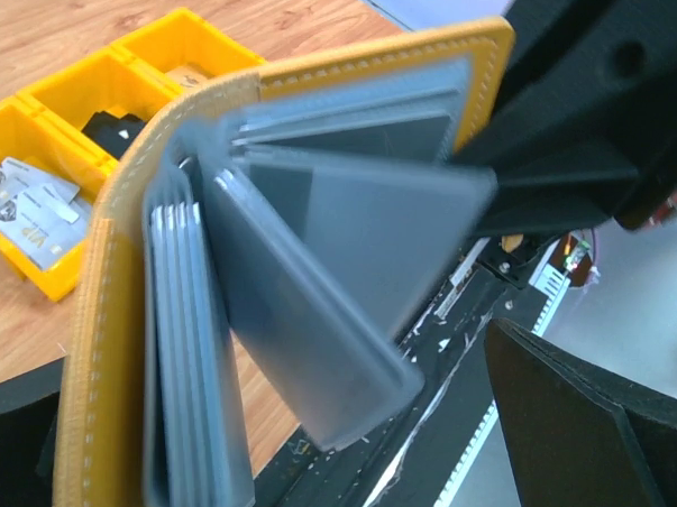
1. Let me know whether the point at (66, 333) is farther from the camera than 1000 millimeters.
No
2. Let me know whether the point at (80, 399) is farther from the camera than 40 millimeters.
Yes
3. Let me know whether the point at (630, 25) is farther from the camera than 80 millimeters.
Yes
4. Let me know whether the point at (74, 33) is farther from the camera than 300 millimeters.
Yes
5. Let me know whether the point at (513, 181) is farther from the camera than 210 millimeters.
No
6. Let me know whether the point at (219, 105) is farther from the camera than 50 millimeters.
Yes
